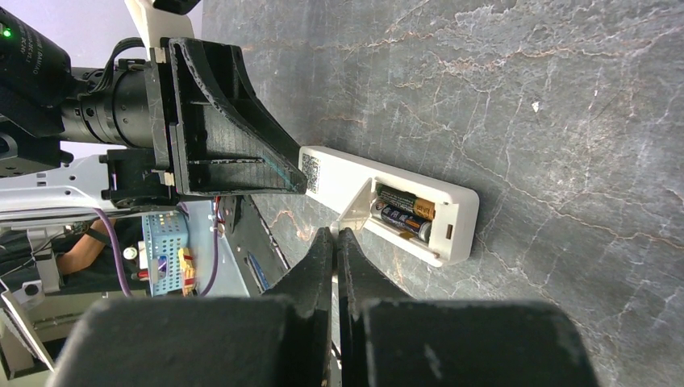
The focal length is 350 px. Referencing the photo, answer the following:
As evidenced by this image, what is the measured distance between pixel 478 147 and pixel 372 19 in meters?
0.113

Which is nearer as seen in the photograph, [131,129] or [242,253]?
[131,129]

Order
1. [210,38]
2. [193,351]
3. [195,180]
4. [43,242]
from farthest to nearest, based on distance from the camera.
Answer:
1. [43,242]
2. [210,38]
3. [195,180]
4. [193,351]

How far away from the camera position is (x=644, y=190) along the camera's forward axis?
0.109m

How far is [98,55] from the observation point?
0.634 meters

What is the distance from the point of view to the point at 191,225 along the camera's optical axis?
80.3 cm

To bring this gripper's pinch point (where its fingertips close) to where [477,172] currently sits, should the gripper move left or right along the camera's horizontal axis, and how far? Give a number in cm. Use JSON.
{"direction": "right", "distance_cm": 6.5}

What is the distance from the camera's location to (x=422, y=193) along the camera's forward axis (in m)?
0.162

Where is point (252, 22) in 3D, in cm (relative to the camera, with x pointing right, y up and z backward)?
(-10.0, 19.6, -39.5)

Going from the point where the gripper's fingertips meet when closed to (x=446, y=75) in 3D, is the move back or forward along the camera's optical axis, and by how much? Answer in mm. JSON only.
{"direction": "forward", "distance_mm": 21}

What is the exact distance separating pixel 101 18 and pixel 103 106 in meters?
0.519

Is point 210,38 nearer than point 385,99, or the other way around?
point 385,99

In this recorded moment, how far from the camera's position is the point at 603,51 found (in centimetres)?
11.5

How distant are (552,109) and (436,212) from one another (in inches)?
2.38

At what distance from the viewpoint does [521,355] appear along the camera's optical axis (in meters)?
0.031

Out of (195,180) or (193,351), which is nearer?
(193,351)

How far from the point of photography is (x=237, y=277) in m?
0.503

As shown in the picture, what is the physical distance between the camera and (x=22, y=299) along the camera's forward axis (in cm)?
77.3

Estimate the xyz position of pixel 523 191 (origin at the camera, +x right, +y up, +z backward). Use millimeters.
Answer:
(75, 1, -142)

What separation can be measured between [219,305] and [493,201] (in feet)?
0.470

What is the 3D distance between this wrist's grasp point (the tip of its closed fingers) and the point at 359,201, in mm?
25

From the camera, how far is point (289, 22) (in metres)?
0.312

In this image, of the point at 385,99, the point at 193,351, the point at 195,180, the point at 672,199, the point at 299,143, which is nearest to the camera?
the point at 193,351

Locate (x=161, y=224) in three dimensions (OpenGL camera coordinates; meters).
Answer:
(-0.433, -0.072, -0.842)

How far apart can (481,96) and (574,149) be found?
0.046m

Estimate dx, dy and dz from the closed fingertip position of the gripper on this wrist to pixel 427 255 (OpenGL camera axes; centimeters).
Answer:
(4.2, -1.1, -1.1)
